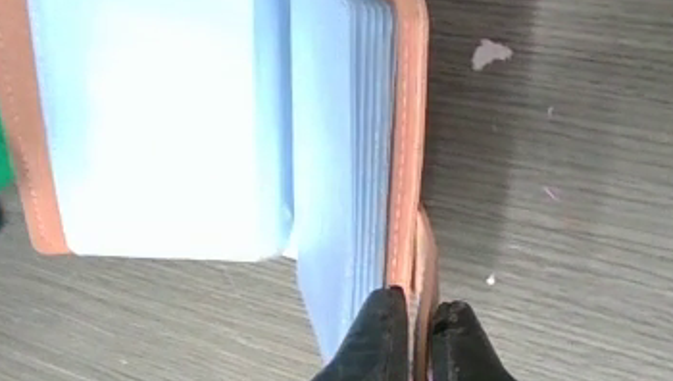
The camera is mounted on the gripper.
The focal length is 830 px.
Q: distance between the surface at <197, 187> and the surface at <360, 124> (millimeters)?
~83 millimeters
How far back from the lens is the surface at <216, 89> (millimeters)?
Looks like 219 millimeters.
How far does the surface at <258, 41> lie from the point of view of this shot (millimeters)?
Maybe 213 millimeters.
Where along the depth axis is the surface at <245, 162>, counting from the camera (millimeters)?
Maybe 228 millimeters.
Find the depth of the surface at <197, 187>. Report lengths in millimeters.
Maybe 232 millimeters.
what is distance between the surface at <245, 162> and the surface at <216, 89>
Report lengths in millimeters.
approx 22 millimeters
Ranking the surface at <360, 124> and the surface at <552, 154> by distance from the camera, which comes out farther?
It's the surface at <552, 154>.
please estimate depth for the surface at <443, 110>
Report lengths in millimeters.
209 millimeters or so.
